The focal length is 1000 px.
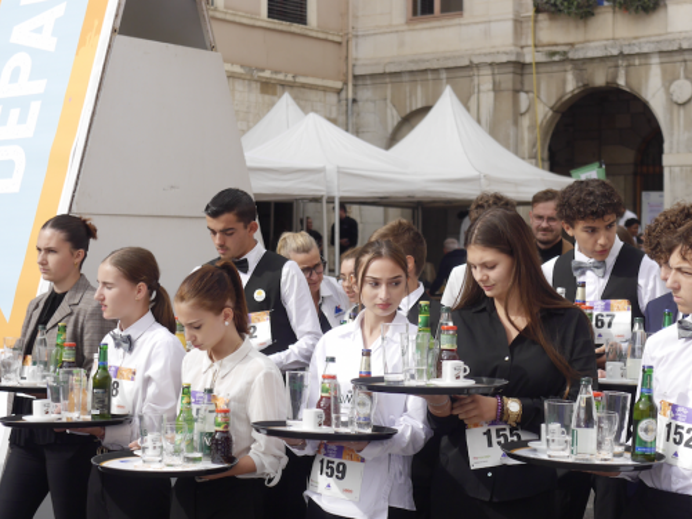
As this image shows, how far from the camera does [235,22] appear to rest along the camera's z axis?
60.6 feet

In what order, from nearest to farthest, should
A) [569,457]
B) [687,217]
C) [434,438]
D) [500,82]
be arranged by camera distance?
[569,457] → [434,438] → [687,217] → [500,82]

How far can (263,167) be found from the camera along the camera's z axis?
11.3m

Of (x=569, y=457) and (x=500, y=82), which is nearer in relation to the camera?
(x=569, y=457)

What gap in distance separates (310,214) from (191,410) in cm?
1553

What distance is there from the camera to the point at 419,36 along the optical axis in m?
19.9

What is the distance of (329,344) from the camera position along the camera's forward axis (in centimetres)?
396

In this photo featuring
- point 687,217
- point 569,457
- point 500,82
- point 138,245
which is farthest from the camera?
point 500,82

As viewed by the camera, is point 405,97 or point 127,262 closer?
point 127,262

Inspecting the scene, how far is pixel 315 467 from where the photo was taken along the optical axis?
3.76 meters

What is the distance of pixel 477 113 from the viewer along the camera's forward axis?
753 inches

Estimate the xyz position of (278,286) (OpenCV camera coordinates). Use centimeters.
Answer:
(-34, 14, 504)

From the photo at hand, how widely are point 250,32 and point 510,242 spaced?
16040mm

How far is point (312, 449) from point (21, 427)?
1177mm

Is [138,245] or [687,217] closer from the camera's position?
[687,217]

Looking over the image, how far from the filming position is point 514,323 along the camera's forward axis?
3520mm

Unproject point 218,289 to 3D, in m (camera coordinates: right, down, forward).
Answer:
(-0.49, 0.11, 3.85)

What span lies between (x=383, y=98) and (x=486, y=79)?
2344mm

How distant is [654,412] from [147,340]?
212 cm

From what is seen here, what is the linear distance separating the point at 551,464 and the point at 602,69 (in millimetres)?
16438

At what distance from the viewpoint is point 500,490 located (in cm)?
342

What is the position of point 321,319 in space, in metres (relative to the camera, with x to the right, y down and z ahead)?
(-0.16, 0.38, 6.39)

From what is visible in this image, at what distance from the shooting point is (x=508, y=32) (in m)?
18.9
